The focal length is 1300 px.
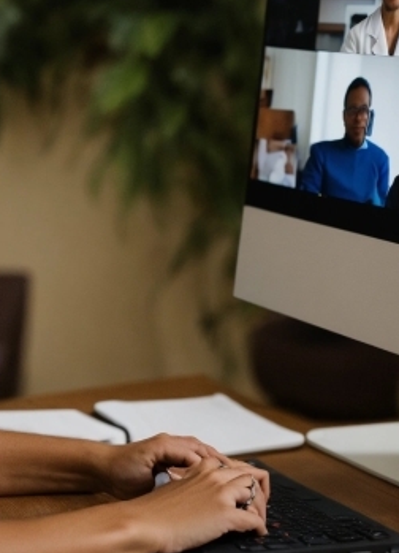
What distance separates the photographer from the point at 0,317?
286 cm

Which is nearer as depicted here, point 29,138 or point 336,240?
point 336,240

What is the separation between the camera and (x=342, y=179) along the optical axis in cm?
144

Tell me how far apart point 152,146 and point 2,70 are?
406 millimetres

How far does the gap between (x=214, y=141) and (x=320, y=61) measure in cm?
149

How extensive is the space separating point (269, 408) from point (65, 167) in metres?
1.72

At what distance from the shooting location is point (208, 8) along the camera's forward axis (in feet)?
9.56

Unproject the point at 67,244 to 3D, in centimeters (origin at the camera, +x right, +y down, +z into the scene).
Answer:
(-34, -8, 334)

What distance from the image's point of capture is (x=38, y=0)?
2908 mm

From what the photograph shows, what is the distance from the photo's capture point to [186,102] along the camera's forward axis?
2.89 meters

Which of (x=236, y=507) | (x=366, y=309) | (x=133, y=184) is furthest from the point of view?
(x=133, y=184)

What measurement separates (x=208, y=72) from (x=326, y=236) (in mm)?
1508

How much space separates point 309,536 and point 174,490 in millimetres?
125

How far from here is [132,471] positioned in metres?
1.28

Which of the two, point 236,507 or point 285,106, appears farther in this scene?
point 285,106

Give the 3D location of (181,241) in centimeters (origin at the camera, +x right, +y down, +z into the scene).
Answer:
(-5, -9, 337)

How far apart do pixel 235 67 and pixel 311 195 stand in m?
1.44

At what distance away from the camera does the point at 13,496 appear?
4.27 feet

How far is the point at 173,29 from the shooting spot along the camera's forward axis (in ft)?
9.25

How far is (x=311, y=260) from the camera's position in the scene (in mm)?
1498

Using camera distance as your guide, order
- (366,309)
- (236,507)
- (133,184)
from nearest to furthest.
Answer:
(236,507), (366,309), (133,184)

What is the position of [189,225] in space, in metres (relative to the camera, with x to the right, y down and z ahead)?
(-0.03, -0.13, 3.33)

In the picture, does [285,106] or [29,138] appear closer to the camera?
[285,106]
